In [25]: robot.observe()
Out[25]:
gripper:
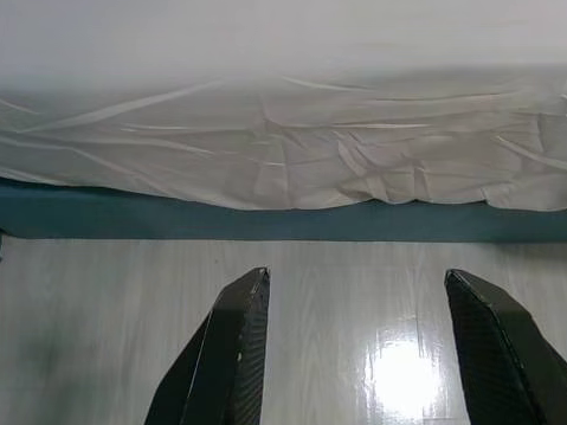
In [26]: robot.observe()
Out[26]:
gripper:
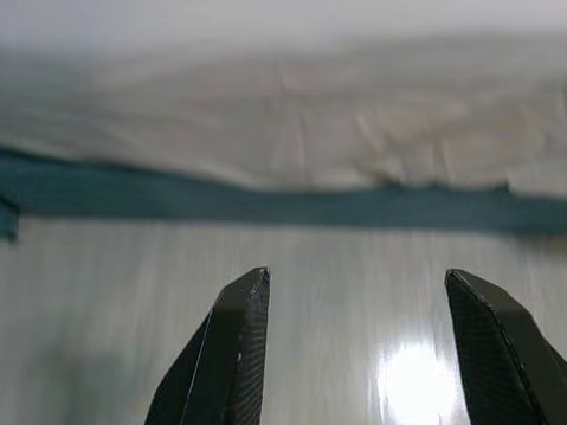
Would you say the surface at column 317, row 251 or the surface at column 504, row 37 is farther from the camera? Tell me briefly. The surface at column 317, row 251, by depth.
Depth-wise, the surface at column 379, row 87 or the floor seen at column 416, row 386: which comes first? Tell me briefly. It's the surface at column 379, row 87.
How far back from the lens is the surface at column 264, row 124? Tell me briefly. The surface at column 264, row 124 sits about 47.3 centimeters away.
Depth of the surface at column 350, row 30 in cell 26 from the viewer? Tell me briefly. That's 39.0 centimeters.
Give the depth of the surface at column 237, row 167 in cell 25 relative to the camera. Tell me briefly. Looks like 50.4 centimeters.
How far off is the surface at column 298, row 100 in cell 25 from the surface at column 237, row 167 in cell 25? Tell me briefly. Somewhere around 12.2 centimeters.
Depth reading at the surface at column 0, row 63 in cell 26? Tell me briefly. 44.9 centimeters, roughly.
